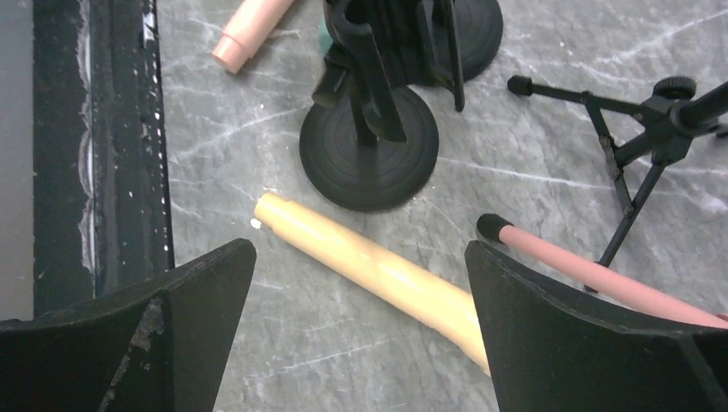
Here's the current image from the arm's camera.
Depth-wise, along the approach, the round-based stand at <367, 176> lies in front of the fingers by 12.4 cm.
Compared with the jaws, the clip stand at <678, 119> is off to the right.
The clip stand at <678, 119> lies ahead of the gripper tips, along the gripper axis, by 9.5 cm.
